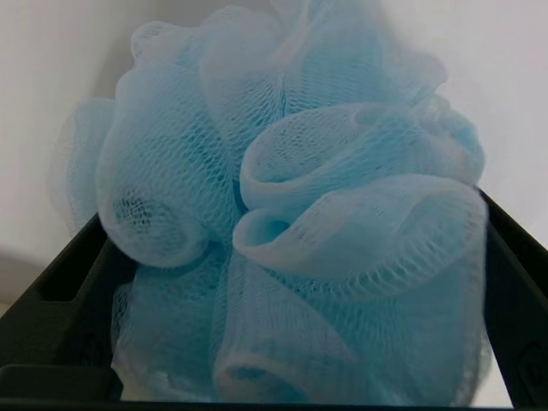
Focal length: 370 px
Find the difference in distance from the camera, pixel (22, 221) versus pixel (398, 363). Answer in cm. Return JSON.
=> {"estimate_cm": 9.8}
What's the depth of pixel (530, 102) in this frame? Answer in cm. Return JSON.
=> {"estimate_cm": 18.7}
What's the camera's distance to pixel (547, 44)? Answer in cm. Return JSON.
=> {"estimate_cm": 18.0}
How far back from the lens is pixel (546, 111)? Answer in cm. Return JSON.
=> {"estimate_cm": 18.8}
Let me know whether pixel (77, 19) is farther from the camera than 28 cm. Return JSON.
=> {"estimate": false}
